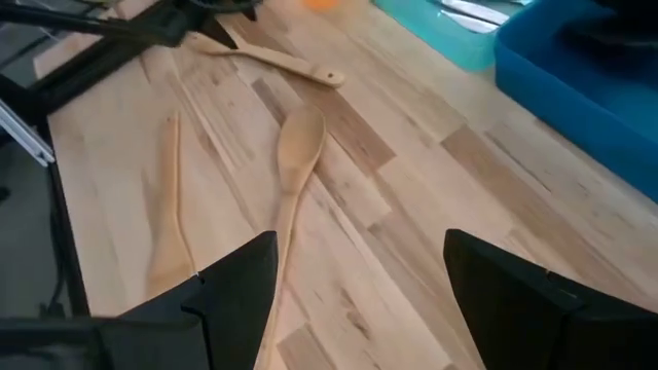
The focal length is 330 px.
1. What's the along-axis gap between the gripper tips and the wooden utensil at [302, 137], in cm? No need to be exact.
About 32 cm
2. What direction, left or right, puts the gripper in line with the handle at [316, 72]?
Left
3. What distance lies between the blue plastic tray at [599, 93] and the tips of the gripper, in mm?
About 387 mm
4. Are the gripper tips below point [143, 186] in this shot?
Yes
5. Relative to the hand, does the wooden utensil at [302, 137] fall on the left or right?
Left
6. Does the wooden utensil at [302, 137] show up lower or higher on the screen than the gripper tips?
Higher
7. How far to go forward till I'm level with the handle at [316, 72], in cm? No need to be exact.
About 39 cm
